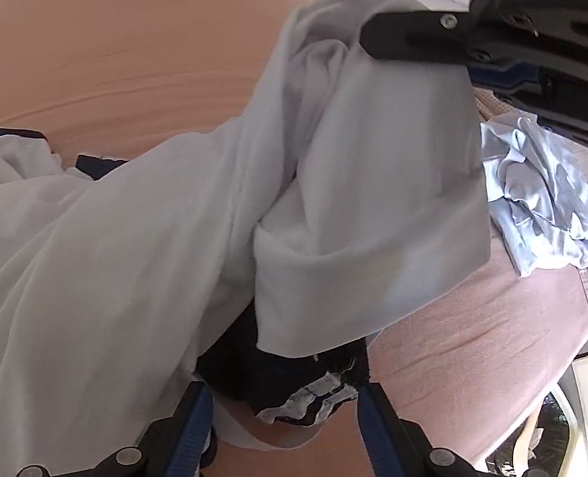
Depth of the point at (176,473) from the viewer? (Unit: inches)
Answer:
About 2.6 inches.
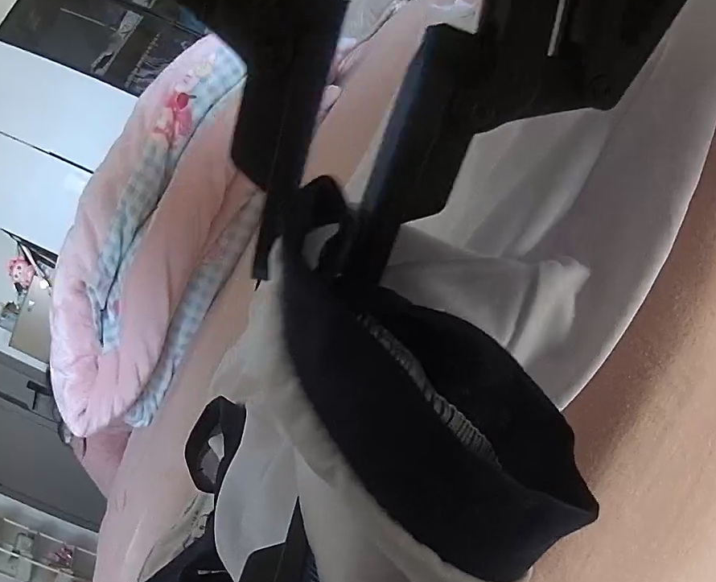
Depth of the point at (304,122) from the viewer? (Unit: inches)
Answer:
About 3.6 inches.
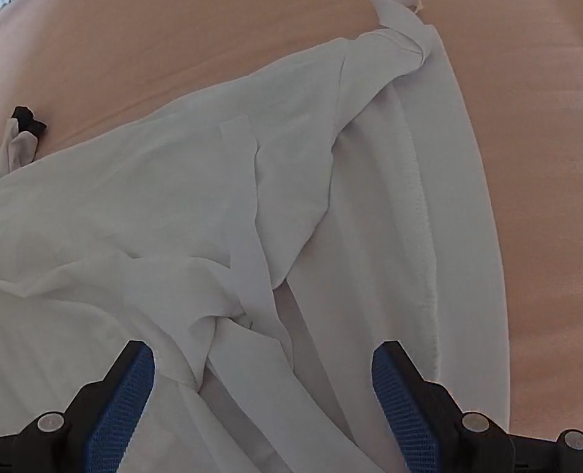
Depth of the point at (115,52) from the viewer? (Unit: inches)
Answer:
About 10.7 inches.
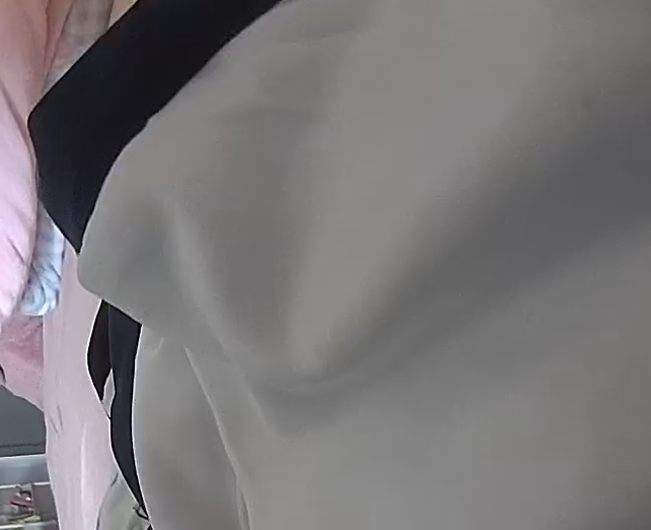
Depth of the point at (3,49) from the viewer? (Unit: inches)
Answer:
About 25.1 inches.
